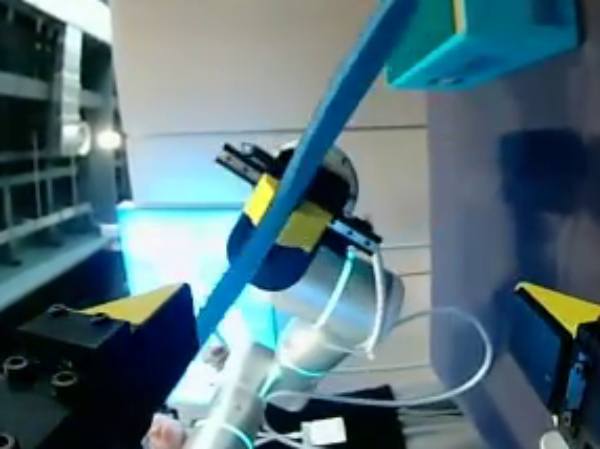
Operator: Quick one: depth of the surface at (129, 340)?
Robot: 0.09 m
Operator: what is distance of the surface at (181, 28) to the camera
Robot: 1.64 m
Operator: Which is the closer of the two, the surface at (307, 225) or the surface at (28, 101)?
Robot: the surface at (307, 225)
Operator: How much distance separates the camera from the surface at (24, 43)?
Robot: 4.95 m
Operator: what is distance of the surface at (24, 233) to the camera
Robot: 5.66 m
Operator: Distance of the surface at (376, 166) from the lens?
Robot: 2.05 m
